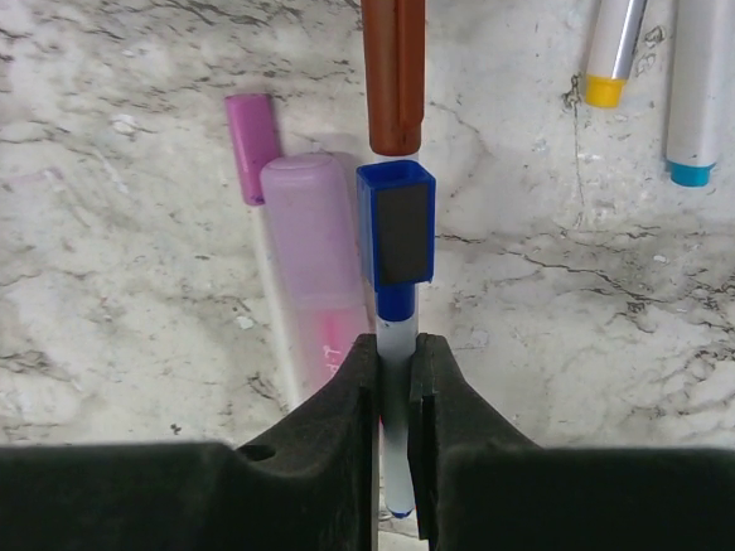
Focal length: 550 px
Need depth of the point at <565, 233> from the camera. Answer in cm.
Answer: 16.2 cm
Need depth of the point at <299, 194> from the camera. Answer in cm.
Answer: 15.5 cm
Need depth of the point at <14, 392> from the camera. Answer in cm.
Answer: 23.9 cm
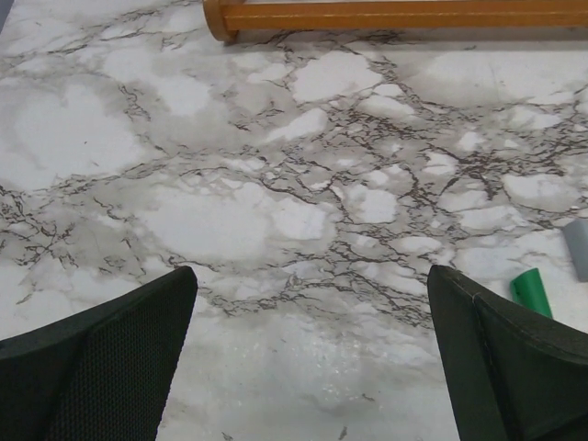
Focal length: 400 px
Need depth of the point at <97, 134> from the camera. Answer in cm.
Answer: 27.9 cm
Need depth of the point at <454, 305> from the camera. Answer in cm.
Answer: 11.6 cm
Need depth of the point at <26, 47> from the camera. Answer in cm.
Answer: 32.6 cm
